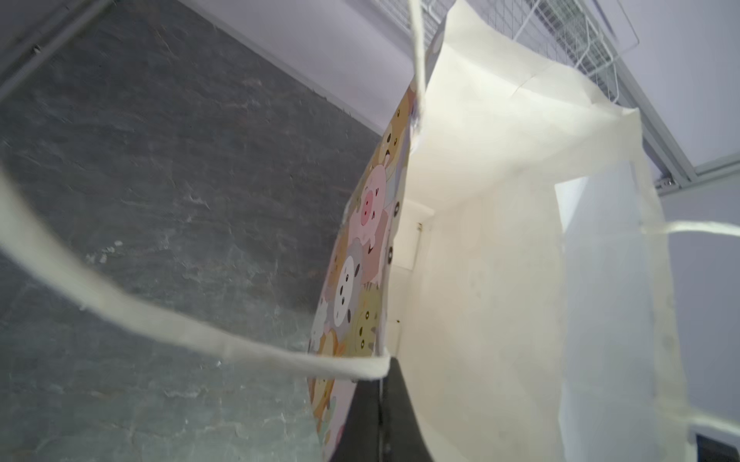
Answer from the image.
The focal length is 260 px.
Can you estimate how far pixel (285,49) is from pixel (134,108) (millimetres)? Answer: 291mm
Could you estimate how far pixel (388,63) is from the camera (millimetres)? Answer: 534mm
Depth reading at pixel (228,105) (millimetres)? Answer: 457mm
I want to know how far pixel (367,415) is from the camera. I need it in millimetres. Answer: 67mm
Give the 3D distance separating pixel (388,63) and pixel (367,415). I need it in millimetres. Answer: 590mm
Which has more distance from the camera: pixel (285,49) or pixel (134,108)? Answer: pixel (285,49)
